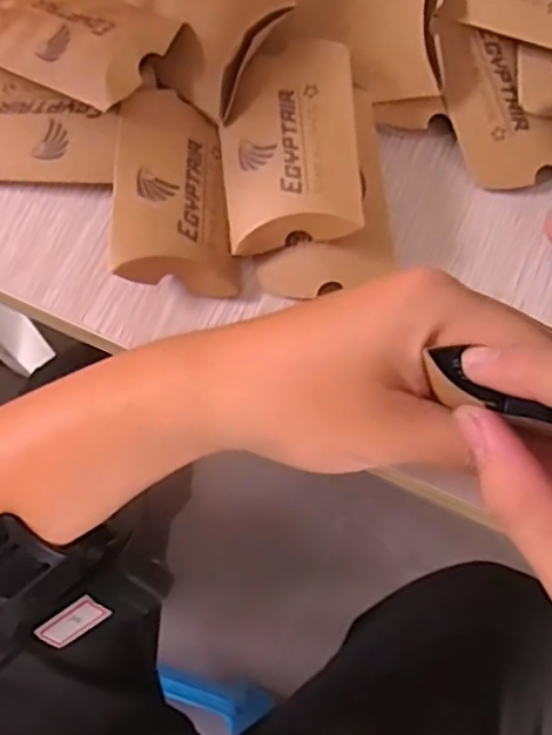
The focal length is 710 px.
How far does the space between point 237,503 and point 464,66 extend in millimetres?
784

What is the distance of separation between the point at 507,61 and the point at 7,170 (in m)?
0.221

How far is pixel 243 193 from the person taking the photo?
29.7 centimetres

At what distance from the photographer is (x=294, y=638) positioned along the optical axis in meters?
0.946

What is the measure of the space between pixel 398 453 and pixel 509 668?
0.307m

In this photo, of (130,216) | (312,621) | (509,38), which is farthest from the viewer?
(312,621)

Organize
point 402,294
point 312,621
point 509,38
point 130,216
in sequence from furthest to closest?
point 312,621 → point 509,38 → point 130,216 → point 402,294

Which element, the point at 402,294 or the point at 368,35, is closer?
the point at 402,294

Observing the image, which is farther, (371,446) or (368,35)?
(368,35)

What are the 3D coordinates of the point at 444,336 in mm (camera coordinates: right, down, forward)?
(51, -9, 221)

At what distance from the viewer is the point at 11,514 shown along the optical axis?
0.251 meters

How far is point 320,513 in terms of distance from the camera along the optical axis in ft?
3.271

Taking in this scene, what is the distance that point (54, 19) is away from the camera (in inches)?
11.78

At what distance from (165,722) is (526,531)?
13.35 inches

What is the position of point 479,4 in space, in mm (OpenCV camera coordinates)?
(85, -153, 311)

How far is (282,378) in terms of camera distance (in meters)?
0.229

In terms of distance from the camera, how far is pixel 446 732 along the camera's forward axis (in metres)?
0.440

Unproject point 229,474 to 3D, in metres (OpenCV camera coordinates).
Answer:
(-0.068, 0.157, 1.028)

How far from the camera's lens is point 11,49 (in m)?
0.301

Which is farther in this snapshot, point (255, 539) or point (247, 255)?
point (255, 539)

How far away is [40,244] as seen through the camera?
0.975 ft

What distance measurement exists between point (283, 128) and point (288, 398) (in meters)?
0.125

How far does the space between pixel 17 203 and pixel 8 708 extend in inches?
11.51
